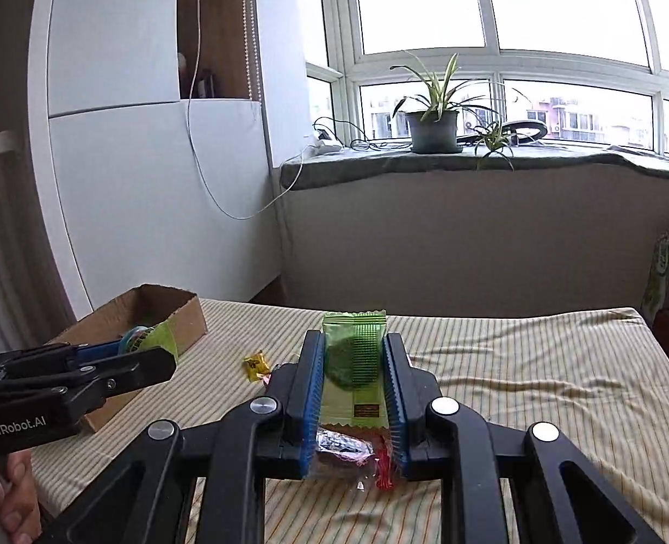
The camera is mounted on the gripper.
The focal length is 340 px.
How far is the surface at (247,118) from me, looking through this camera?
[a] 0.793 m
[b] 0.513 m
[a] 0.793 m
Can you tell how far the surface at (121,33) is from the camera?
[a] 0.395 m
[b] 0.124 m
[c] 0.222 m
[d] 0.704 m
[a] 0.395 m
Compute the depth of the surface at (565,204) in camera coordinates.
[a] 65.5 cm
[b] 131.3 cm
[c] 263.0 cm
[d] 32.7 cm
[a] 65.5 cm
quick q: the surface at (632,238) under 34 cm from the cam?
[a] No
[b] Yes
[a] No
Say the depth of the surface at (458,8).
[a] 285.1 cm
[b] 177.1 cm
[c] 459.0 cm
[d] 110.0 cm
[d] 110.0 cm
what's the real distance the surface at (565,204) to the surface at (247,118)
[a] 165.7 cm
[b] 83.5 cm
[b] 83.5 cm
